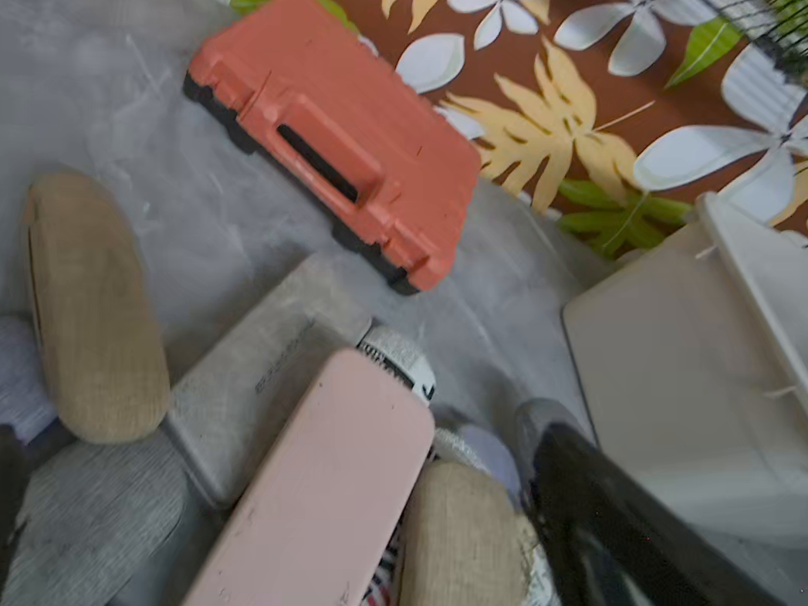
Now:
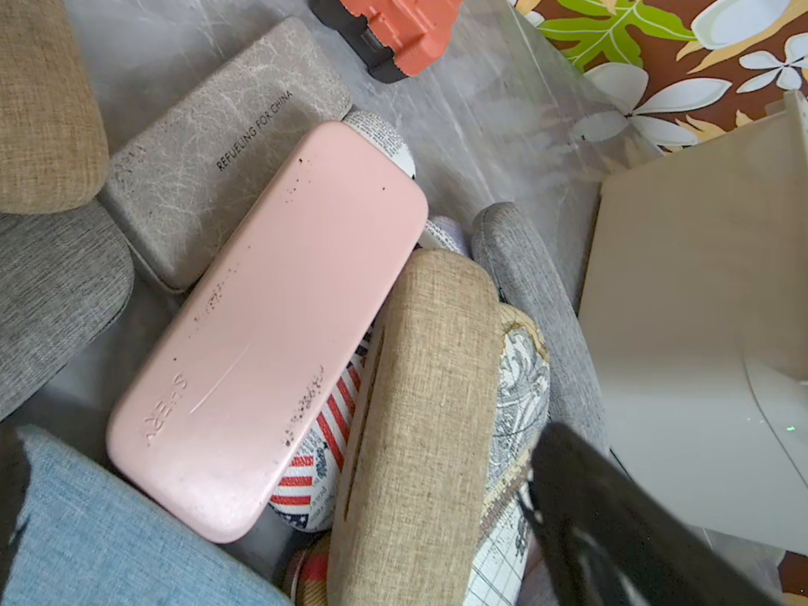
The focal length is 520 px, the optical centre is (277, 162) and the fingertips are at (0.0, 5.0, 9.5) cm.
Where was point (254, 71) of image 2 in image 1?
[284, 304]
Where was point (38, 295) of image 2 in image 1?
[114, 512]
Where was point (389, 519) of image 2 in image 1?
out of view
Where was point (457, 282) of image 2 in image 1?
[469, 495]
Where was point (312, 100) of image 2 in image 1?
[335, 324]
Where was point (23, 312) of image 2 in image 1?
[102, 527]
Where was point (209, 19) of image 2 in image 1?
[249, 258]
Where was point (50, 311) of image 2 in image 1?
[122, 527]
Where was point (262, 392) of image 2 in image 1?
out of view
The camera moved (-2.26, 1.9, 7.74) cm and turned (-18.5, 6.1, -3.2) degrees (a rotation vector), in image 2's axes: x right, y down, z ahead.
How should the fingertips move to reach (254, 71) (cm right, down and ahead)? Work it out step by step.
Same point in image 1: (284, 304)
Lens distortion: small, but non-square pixels can throw off triangulation
Depth by eye ≈ 27.6 cm
Right of the camera ≈ -1.2 cm
Down from the camera ≈ -4.5 cm
From the fingertips = (right, down, depth) - fingertips = (-1.2, -4.5, 27.6) - (0.0, 5.0, 9.5) = (-1.2, -9.5, 18.1) cm
Is that point where the fingertips would close? no
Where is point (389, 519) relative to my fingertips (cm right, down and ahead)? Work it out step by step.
Same point in image 1: out of view, so can't triangulate
Depth by eye ≈ 20.8 cm
Right of the camera ≈ 4.5 cm
Down from the camera ≈ 13.4 cm
From the fingertips = (right, down, depth) - fingertips = (4.5, 13.4, 20.8) - (0.0, 5.0, 9.5) = (4.5, 8.4, 11.3) cm
Is that point where the fingertips would close? no
